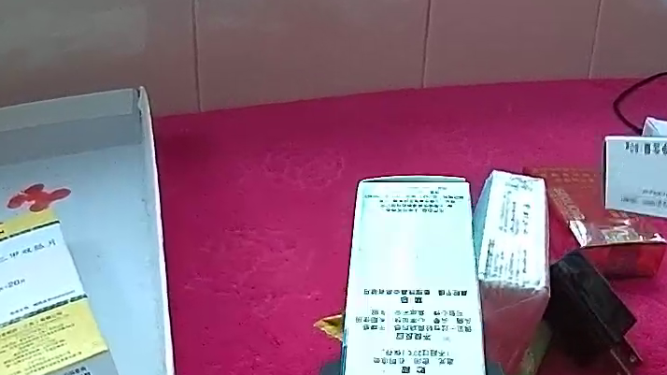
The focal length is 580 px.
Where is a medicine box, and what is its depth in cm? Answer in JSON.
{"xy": [37, 326], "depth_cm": 18.3}
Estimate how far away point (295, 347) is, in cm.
23.0
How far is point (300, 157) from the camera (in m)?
0.376
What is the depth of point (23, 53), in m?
0.349
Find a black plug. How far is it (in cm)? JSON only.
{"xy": [593, 322], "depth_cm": 22.5}
